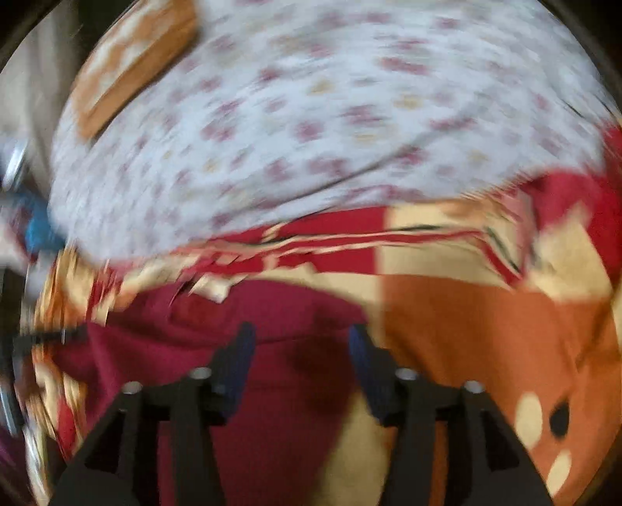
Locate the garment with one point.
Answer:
(272, 389)

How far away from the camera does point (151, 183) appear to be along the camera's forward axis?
330 millimetres

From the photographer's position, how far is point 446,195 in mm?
227

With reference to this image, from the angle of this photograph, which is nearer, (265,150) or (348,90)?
(348,90)

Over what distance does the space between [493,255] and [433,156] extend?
121 mm

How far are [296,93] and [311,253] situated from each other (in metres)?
0.191

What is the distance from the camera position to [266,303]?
0.683ft

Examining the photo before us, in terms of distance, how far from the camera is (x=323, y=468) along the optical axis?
0.362 ft

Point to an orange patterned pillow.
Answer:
[132,66]

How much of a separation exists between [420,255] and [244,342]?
17.9 cm

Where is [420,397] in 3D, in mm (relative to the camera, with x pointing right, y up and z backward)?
(39, -43, -63)

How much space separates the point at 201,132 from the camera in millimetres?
278

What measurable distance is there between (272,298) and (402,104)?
0.789 ft

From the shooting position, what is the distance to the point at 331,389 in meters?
0.141

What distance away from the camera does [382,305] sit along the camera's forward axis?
0.601 feet

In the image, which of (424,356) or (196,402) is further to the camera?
(424,356)

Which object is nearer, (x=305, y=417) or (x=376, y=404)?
(x=376, y=404)

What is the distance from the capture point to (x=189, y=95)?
0.264m

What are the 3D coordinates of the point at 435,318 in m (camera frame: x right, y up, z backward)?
(0.102, -0.040, -0.157)
